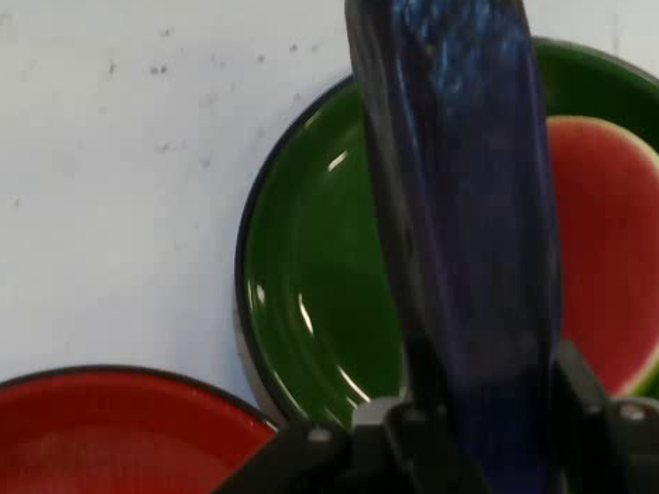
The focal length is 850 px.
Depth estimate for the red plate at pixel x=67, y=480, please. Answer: It's 35.9 centimeters away.
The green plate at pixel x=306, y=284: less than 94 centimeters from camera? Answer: yes
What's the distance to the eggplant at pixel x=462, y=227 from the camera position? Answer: 15.9 centimeters from the camera.
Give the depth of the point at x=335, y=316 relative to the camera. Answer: It's roughly 38.1 centimeters from the lens.
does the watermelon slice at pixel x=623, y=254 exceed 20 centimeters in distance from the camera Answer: yes
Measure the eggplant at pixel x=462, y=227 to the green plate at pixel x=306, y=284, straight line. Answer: 23.1 centimeters
